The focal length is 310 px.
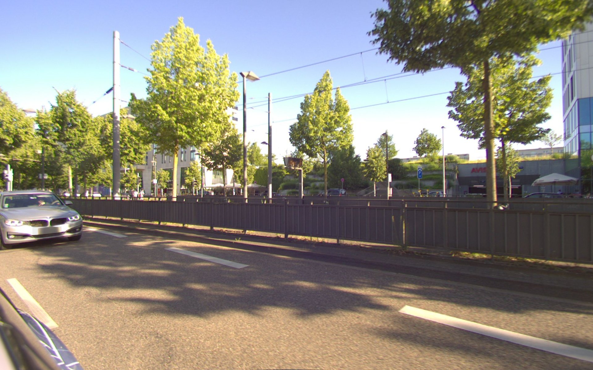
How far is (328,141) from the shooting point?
21.0 meters

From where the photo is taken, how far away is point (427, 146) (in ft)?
186

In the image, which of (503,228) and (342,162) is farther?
(342,162)

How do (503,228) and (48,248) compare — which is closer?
(503,228)

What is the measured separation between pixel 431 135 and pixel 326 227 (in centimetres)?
5386

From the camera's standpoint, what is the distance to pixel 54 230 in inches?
365

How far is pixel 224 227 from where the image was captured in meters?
8.89

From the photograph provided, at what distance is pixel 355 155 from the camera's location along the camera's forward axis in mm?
48224

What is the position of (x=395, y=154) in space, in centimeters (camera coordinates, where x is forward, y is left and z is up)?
(5316, -1791, 490)

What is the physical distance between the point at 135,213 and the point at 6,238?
13.0 feet

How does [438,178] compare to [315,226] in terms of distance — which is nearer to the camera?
[315,226]

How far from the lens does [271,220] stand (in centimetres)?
787

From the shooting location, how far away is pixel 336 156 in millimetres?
48346

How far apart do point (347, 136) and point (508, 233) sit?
16.0 metres

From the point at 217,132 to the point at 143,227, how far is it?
4184 mm

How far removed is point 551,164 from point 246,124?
164ft

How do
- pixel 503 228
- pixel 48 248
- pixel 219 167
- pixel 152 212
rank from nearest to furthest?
pixel 503 228
pixel 48 248
pixel 152 212
pixel 219 167

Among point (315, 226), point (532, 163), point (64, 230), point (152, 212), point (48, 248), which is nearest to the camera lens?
point (315, 226)

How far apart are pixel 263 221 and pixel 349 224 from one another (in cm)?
240

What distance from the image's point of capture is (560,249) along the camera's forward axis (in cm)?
452

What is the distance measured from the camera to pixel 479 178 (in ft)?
157

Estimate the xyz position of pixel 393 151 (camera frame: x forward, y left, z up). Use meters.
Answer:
(53.12, -17.55, 5.40)

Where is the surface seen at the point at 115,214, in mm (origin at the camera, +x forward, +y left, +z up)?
(12935, 7397, -1234)
